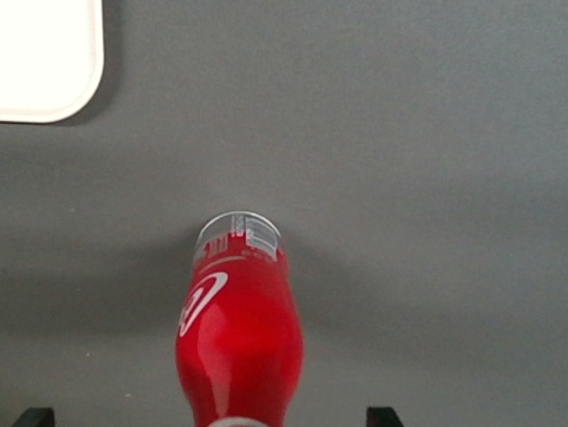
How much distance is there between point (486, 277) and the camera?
0.335 metres

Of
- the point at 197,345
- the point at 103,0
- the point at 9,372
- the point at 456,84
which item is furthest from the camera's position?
the point at 9,372

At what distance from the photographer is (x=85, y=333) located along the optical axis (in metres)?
0.320

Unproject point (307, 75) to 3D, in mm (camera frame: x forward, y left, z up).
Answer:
(287, -12, 72)

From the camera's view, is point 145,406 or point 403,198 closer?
point 403,198

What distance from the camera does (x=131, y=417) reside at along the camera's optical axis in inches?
13.48

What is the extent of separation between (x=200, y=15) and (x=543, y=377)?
31.2 centimetres

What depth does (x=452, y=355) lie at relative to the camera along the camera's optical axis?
0.350 m

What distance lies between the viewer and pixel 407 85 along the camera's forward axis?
295 mm

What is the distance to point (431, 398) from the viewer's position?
0.360m

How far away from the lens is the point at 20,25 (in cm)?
26.1

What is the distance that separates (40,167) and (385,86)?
193mm

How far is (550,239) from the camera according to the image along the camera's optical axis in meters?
0.332

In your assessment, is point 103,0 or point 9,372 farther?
point 9,372

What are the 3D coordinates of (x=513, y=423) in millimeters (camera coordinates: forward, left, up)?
(373, -156, -144)

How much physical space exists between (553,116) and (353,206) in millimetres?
119

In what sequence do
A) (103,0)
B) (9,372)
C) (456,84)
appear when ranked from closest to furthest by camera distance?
(103,0)
(456,84)
(9,372)

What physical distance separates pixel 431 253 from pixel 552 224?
0.073m

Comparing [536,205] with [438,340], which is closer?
[536,205]

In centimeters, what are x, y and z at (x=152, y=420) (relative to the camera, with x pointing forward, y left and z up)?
(34.5, 8.8, -13.8)

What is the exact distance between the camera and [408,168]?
0.309m

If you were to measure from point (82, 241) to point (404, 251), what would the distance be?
0.622 feet

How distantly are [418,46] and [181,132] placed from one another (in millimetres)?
133
